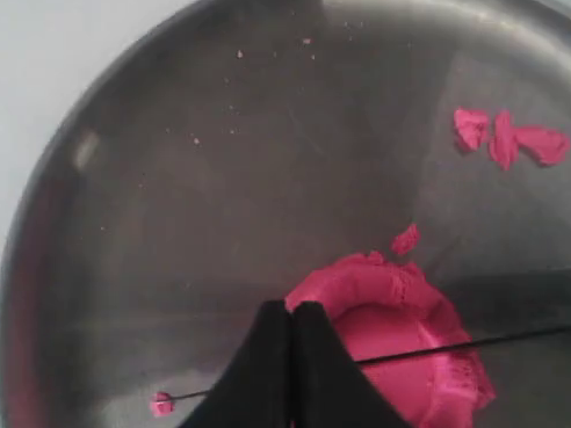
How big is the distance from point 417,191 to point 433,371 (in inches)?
2.68

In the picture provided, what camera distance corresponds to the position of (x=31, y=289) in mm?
188

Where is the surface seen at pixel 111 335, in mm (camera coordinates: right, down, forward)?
(-59, 41, 197)

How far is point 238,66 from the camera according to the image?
21.5 centimetres

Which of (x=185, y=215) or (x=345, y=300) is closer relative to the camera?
(x=345, y=300)

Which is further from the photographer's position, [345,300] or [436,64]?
[436,64]

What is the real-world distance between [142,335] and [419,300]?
94 millimetres

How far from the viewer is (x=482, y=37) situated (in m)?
0.226

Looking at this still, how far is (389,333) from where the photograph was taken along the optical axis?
0.180m

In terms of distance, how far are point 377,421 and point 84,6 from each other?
0.203 m

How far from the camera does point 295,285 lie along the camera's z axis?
8.12 inches

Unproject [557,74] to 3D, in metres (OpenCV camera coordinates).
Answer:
(0.108, -0.055, 0.227)

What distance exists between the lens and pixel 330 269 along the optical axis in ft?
0.639

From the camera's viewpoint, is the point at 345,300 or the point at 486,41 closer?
the point at 345,300

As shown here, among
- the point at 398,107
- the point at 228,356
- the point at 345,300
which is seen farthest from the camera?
the point at 398,107

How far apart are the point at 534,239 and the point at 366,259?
6.6cm

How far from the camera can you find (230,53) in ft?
0.701

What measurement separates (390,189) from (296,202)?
0.119 feet

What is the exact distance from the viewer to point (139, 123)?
0.205 m

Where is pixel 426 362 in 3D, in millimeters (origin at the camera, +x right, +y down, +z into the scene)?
(44, 46, 180)

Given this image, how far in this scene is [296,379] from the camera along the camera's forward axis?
9.2 cm

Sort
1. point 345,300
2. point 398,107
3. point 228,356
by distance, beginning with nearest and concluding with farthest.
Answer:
point 345,300 < point 228,356 < point 398,107

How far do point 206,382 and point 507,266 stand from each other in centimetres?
11.8
